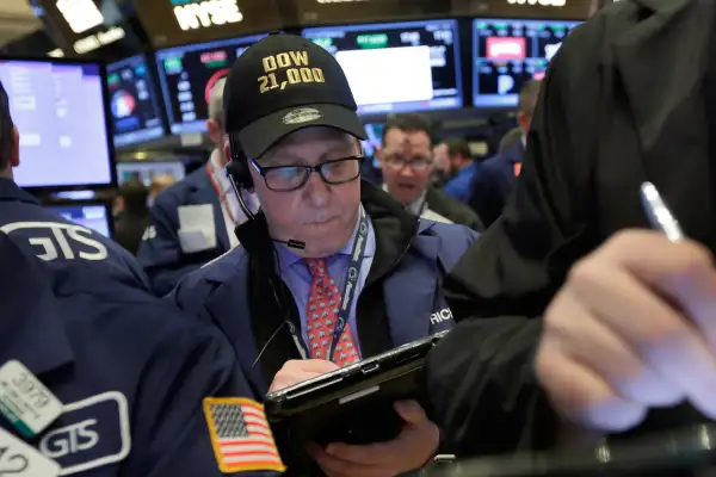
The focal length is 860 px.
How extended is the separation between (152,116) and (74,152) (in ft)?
6.73

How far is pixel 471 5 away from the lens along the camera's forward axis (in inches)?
178

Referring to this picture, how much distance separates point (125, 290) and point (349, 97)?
0.74 metres

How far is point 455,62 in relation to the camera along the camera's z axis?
455cm

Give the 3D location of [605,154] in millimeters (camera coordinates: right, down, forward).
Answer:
(222, -75, 767)

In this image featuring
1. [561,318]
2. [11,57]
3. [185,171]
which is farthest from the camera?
[185,171]

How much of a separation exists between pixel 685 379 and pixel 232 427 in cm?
91

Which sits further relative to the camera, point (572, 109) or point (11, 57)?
point (11, 57)

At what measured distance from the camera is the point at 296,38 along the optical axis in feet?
6.29

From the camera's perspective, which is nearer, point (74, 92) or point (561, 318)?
point (561, 318)

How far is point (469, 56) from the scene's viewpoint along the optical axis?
4.57 metres

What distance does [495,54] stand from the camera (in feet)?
15.2

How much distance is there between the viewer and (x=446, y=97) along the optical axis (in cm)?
457

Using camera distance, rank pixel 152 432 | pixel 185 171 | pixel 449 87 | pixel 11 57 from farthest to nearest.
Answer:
pixel 185 171 > pixel 449 87 > pixel 11 57 > pixel 152 432

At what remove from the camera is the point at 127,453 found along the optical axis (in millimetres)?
1207

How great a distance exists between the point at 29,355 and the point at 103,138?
6.14ft

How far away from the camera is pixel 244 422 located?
1.28 metres

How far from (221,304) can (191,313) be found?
0.07 meters

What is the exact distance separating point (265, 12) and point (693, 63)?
12.5ft

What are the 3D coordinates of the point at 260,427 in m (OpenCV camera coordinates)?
(-0.15, 0.29, 1.30)

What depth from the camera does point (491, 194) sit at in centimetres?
418

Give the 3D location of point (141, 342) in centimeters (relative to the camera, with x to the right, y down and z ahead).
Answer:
(-32, 15, 127)

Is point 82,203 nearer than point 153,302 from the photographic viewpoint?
No
